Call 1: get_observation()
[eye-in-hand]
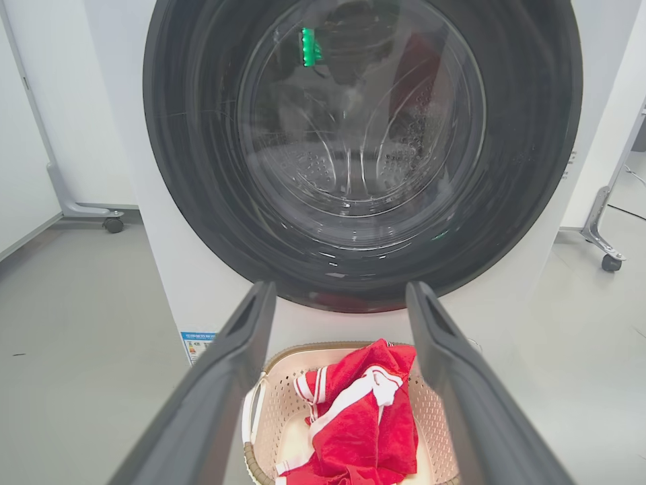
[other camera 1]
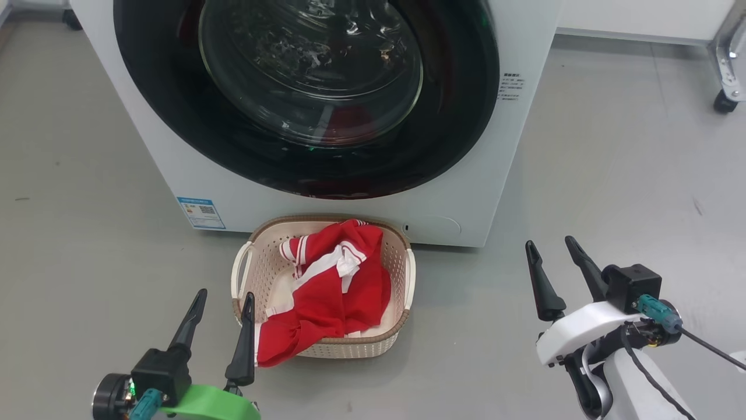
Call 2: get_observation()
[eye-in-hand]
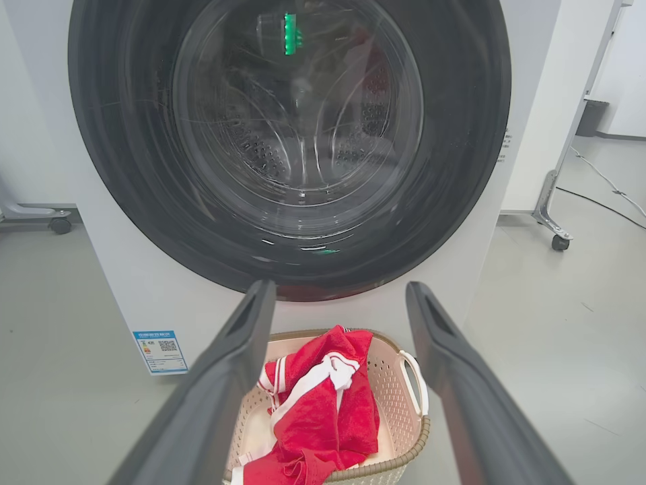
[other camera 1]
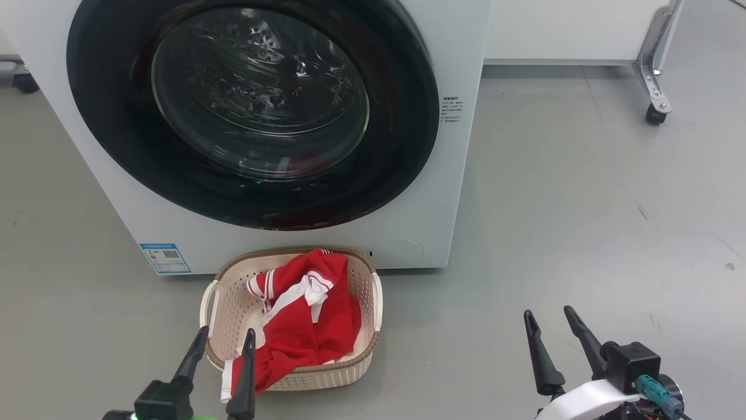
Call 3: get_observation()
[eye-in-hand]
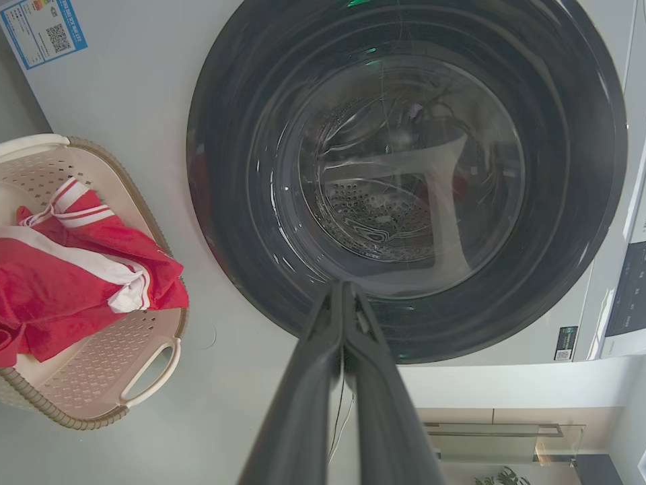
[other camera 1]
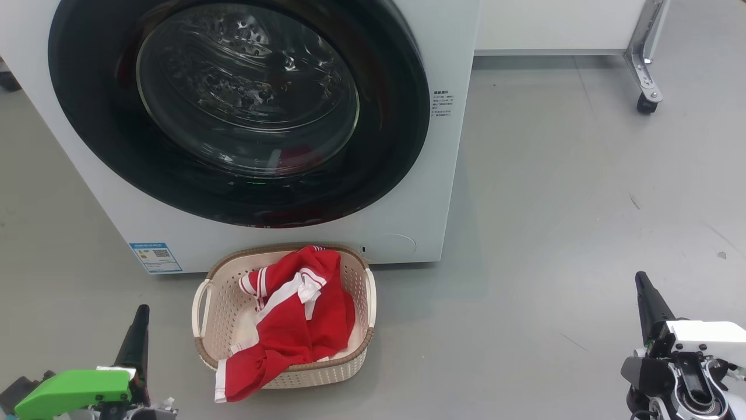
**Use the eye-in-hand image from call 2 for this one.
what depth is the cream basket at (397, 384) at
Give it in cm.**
50.2 cm

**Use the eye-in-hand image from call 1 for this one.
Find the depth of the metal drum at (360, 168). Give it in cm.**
45.5 cm

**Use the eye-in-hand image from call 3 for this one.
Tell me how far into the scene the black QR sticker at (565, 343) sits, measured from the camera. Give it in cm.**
41.2 cm

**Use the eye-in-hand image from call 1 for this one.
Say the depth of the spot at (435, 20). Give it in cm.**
34.6 cm

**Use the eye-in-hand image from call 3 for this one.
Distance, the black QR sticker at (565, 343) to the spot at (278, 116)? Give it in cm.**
46.7 cm

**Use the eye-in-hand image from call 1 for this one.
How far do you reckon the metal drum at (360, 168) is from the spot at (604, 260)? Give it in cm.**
104.3 cm

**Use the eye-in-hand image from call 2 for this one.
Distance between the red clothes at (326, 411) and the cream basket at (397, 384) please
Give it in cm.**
13.1 cm

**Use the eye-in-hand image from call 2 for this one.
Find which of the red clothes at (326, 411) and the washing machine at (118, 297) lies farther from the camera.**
The washing machine

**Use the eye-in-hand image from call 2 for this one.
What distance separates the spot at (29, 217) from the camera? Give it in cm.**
109.3 cm

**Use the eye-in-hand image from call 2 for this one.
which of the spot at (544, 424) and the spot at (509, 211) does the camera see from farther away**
The spot at (509, 211)

